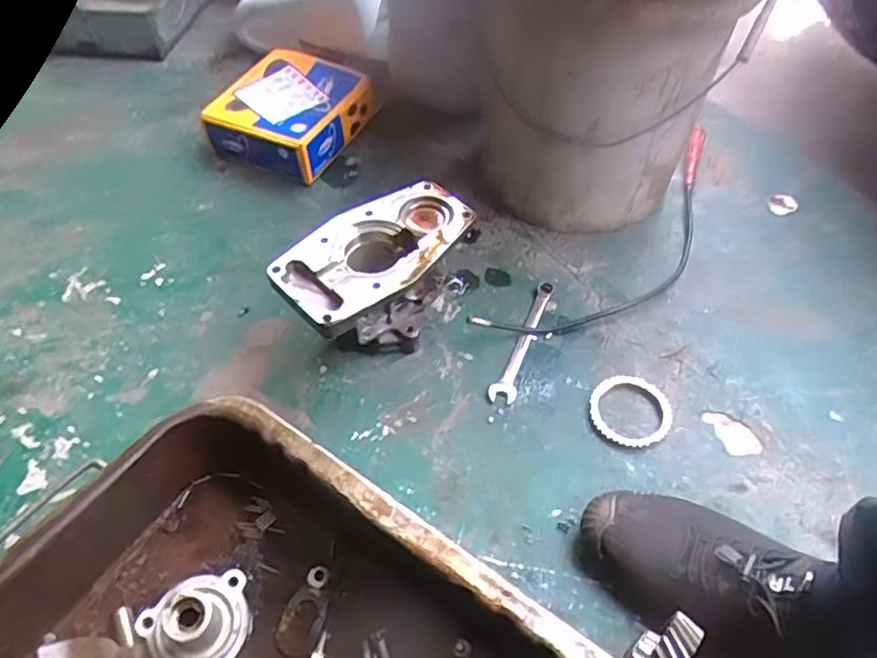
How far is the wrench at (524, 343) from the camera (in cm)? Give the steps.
Opposite edges: (549, 283), (506, 404)
Physical span across the line of sight ≈ 14.1 cm
Apparent span = √((549 - 506)² + (404 - 283)²) = 128 px
Focal length ≈ 630 px
Depth = focal length · physical span / apparent span = 630 · 14.1 / 128 = 69.4 cm
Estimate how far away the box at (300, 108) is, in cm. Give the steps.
Opposite edges: (200, 118), (377, 105)
Physical span across the line of sight ≈ 24.4 cm
Apparent span = √((377 - 200)² + (118 - 105)²) = 177 px
Depth = focal length · physical span / apparent span = 630 · 24.4 / 177 = 86.8 cm
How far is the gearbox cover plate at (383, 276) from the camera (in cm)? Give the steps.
Opposite edges: (316, 331), (455, 194)
Physical span across the line of sight ≈ 20.4 cm
Apparent span = √((455 - 316)² + (331 - 194)²) = 195 px
Depth = focal length · physical span / apparent span = 630 · 20.4 / 195 = 65.9 cm
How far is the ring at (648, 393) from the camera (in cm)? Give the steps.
Opposite edges: (587, 412), (673, 412)
Physical span across the line of sight ≈ 8.6 cm
Apparent span = 673 - 587 = 86 px
Depth = focal length · physical span / apparent span = 630 · 8.6 / 86 = 63.0 cm
